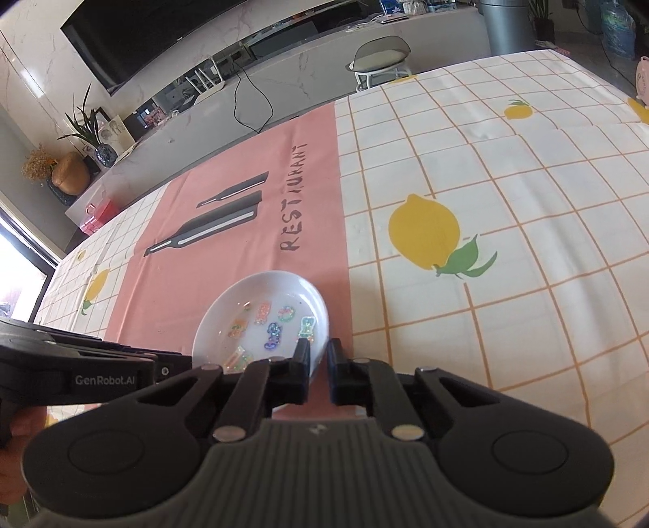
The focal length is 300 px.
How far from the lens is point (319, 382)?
0.490ft

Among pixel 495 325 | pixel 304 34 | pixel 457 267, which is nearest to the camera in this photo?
pixel 495 325

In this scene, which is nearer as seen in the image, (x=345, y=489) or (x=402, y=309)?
(x=345, y=489)

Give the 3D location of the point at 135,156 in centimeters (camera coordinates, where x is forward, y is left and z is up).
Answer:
(155.1, 115.5, 73.3)

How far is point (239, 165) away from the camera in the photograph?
36.8 centimetres

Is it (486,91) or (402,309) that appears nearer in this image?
(402,309)

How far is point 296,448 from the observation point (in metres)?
0.052

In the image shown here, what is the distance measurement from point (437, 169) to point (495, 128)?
0.277 feet

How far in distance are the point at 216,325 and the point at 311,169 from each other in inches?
7.01

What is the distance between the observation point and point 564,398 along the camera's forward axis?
10.2cm

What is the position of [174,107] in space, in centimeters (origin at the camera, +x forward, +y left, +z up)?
(155.4, 91.8, 104.7)

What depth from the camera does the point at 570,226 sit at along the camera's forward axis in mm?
146

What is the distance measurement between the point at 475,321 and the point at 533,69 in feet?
1.231

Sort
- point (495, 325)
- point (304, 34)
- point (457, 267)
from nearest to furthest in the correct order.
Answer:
1. point (495, 325)
2. point (457, 267)
3. point (304, 34)

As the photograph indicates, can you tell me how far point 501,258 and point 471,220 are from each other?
1.42 inches

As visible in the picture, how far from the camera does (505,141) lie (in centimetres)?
20.8

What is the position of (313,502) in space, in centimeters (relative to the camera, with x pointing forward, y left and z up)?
(3.8, 0.1, -3.6)

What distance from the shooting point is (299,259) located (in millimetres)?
224

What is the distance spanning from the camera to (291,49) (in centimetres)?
126.8

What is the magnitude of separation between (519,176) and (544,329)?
0.122m

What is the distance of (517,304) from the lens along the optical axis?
14.0 centimetres

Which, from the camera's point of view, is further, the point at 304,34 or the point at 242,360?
the point at 304,34

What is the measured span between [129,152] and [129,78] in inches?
19.06
